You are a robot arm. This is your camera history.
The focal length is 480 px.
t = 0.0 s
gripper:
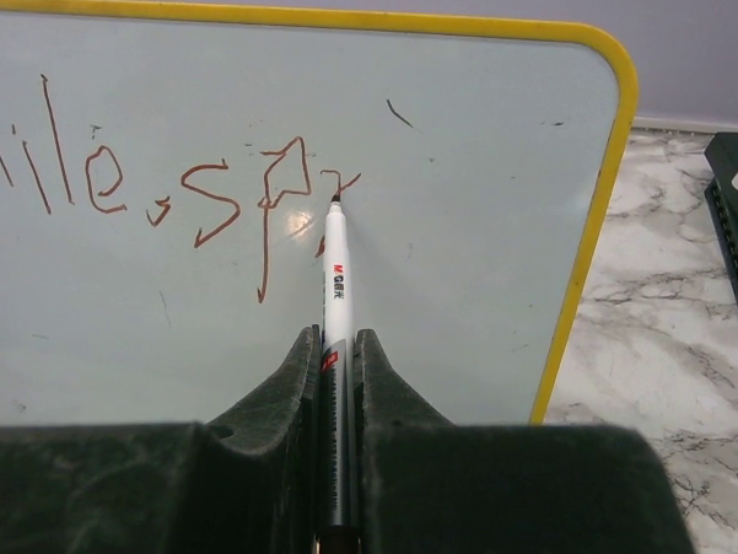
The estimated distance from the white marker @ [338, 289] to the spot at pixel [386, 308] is 7.2 cm.
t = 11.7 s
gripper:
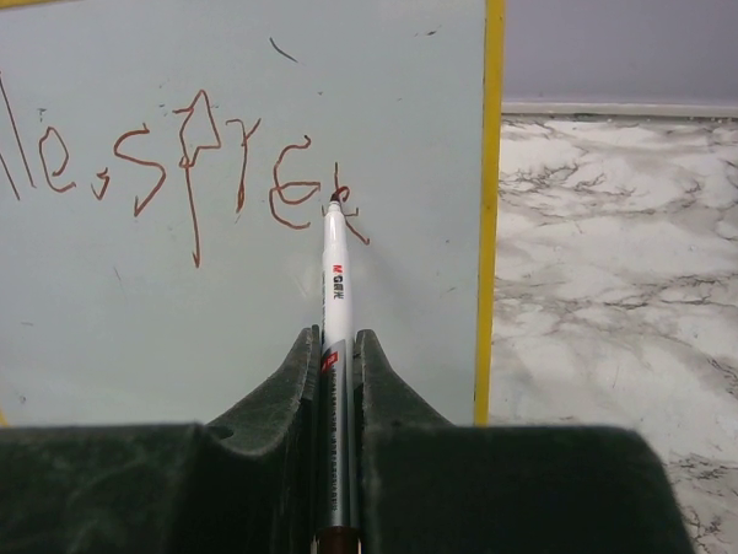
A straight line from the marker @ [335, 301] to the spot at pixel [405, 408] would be 6.7 cm long.
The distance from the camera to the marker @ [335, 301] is 14.9 cm.
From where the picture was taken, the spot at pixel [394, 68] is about 16.6 cm away.
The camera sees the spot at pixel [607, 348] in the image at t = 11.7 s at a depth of 34.6 cm.
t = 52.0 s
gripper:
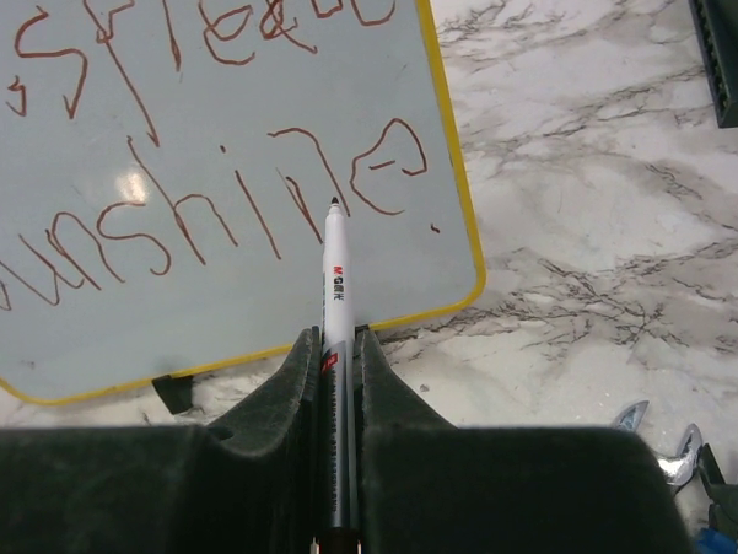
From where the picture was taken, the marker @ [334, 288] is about 15.4 cm away.
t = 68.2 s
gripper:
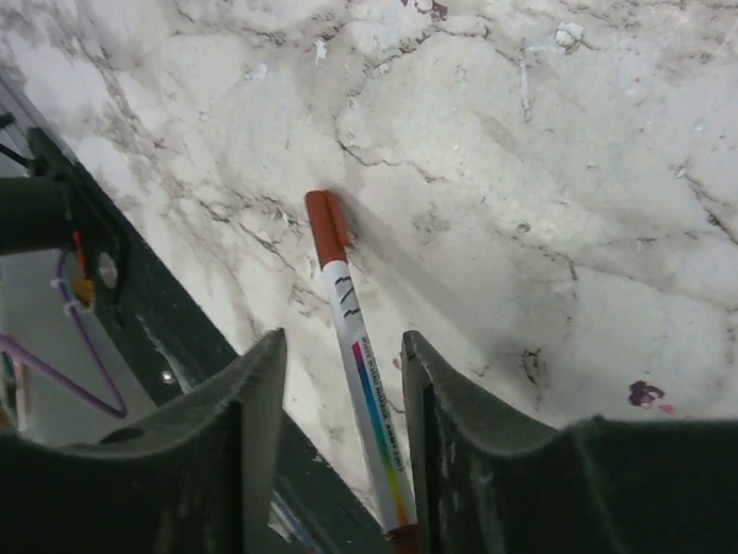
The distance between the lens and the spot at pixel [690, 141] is 12.1 cm.
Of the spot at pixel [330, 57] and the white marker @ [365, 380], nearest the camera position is the white marker @ [365, 380].
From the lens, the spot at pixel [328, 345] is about 23.0 cm away.
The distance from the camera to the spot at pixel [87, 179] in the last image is 39.0 cm.
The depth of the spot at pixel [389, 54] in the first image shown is 16.9 cm.
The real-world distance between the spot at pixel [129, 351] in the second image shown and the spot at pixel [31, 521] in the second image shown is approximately 26.8 cm.
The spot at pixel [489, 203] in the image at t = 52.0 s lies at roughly 35.5 cm from the camera.
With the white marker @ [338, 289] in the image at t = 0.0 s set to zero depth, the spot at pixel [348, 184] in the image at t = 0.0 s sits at 4.4 cm.
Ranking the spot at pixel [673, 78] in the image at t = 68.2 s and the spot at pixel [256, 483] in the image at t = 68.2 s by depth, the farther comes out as the spot at pixel [673, 78] in the image at t = 68.2 s.
